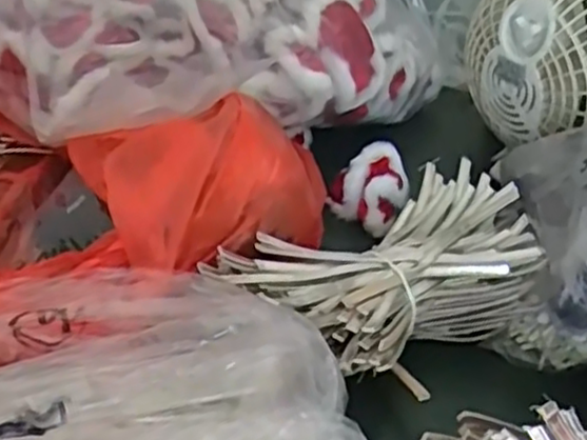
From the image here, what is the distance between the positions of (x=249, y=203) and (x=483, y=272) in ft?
0.580

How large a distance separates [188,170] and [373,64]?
10.83 inches

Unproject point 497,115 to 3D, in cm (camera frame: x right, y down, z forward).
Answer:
(19.3, -9.9, 70.3)

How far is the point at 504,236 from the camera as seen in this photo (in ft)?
1.866

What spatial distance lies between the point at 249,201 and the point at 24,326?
171mm

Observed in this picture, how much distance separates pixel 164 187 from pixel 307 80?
0.667ft

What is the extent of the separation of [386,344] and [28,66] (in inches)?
15.35

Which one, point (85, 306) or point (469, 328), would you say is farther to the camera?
point (469, 328)

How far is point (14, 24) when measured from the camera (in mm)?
675

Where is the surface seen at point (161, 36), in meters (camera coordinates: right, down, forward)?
(-0.122, -0.171, 0.692)

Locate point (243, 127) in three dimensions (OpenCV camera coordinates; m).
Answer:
(-0.035, -0.066, 0.532)

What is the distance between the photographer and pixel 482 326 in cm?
56.2

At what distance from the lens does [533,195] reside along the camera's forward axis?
1.956 feet

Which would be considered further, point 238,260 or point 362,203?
point 362,203

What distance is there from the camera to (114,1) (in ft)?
2.139

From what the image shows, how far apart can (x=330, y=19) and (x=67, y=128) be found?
0.262 meters

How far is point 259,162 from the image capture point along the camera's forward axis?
21.22 inches

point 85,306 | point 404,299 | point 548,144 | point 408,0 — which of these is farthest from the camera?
point 408,0

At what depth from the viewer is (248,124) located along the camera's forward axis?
21.28 inches

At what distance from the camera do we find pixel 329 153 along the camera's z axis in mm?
809

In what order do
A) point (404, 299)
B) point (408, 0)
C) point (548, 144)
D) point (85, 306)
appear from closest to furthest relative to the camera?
point (85, 306), point (404, 299), point (548, 144), point (408, 0)

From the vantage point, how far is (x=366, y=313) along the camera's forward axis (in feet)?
1.621
